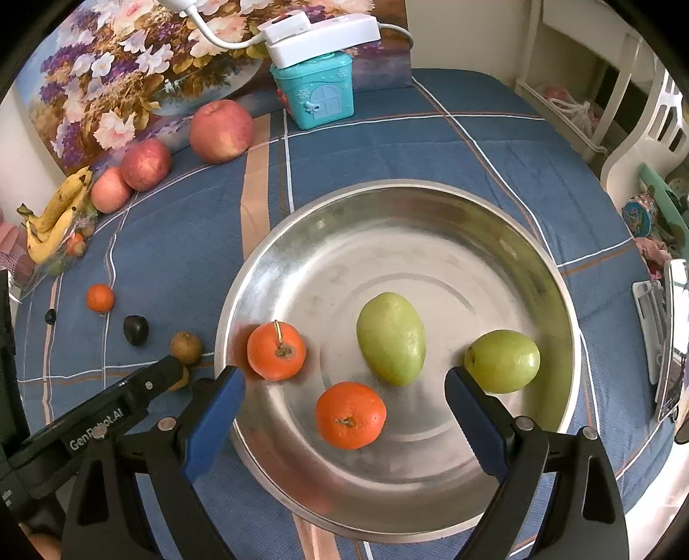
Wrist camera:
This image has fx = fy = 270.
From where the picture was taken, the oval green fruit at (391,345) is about six inches away.
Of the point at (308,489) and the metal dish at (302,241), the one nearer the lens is the point at (308,489).
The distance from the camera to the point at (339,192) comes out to seven inches.
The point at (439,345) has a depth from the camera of seven inches.
